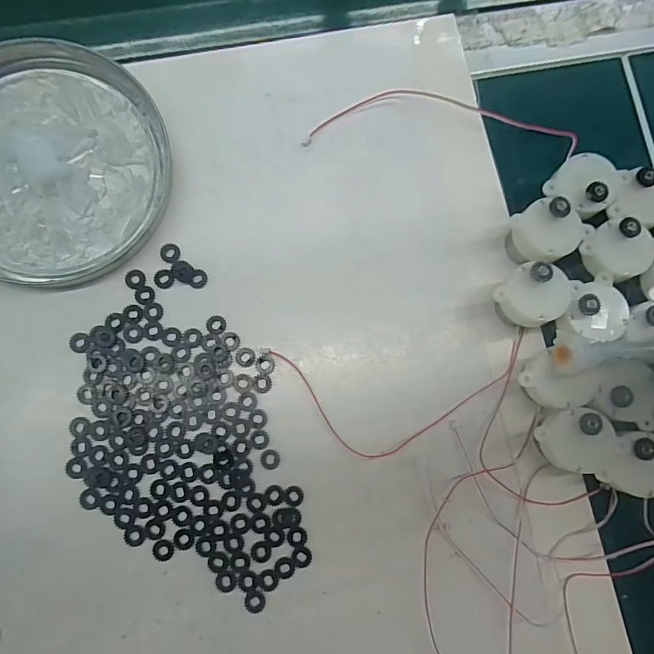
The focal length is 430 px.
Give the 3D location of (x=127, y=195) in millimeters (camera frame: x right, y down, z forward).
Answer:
(-110, -71, 242)

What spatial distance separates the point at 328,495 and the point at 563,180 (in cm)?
20.8

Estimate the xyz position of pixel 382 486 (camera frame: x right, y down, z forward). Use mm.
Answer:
(30, 86, 226)

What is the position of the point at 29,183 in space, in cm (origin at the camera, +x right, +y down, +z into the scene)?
(-16.2, -7.6, 23.6)

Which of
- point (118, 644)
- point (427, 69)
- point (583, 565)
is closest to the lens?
point (118, 644)

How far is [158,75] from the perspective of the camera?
247 millimetres

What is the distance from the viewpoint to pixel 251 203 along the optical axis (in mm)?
246

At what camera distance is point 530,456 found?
238mm

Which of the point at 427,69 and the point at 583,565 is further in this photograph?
the point at 427,69

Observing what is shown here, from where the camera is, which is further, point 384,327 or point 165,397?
point 384,327

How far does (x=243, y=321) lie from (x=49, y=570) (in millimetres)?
162

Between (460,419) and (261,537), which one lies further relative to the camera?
(460,419)

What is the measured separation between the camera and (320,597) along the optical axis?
0.210m

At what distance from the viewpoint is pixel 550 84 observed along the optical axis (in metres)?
0.289

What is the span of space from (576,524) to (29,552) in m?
0.290

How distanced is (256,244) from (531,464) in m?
0.192

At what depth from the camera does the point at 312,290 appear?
239mm

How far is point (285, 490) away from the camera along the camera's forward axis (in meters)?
0.220

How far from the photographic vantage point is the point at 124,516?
8.22 inches

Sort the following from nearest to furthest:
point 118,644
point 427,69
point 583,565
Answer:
point 118,644, point 583,565, point 427,69

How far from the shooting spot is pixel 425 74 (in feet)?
0.894

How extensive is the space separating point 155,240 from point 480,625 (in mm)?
266

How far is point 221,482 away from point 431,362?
5.16 inches
